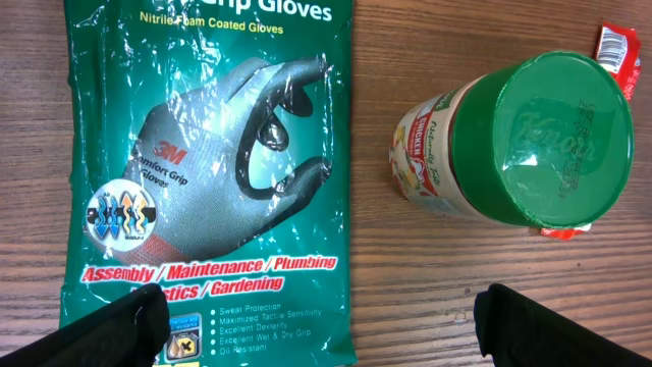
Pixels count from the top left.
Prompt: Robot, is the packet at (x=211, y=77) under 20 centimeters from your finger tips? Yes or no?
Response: Yes.

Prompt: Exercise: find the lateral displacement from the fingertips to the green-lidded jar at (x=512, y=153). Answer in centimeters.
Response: Best guess: 6.7 centimeters right.

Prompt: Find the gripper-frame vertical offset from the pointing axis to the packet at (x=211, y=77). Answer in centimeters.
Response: Go 4.9 centimeters up.

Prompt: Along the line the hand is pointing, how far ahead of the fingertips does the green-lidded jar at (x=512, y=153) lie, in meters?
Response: Around 0.039 meters forward.

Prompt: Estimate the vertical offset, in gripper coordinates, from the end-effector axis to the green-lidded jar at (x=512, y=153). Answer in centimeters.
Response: Shift 3.1 centimeters up.

